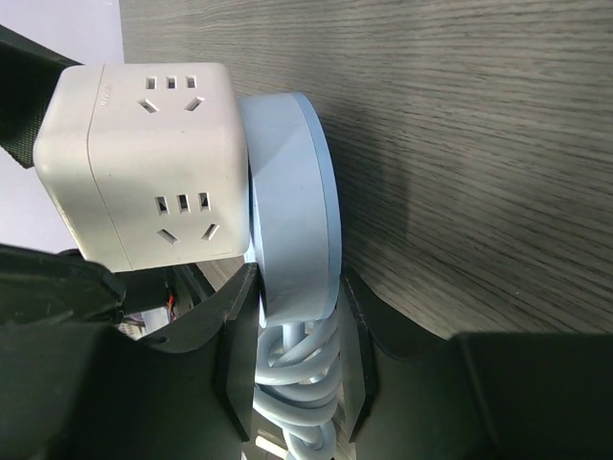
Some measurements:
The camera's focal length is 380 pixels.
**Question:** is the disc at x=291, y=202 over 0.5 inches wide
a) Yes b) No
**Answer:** a

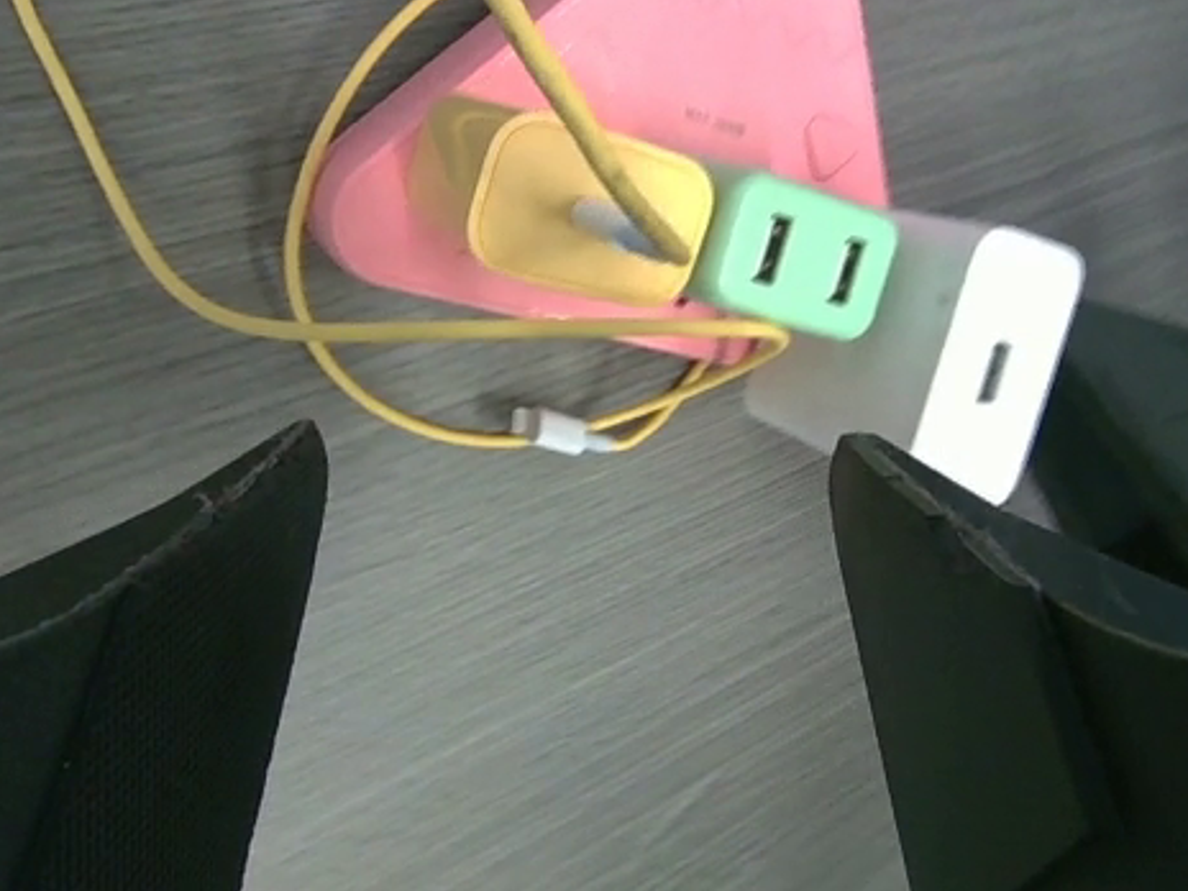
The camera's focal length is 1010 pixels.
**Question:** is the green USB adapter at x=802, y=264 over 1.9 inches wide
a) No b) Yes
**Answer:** a

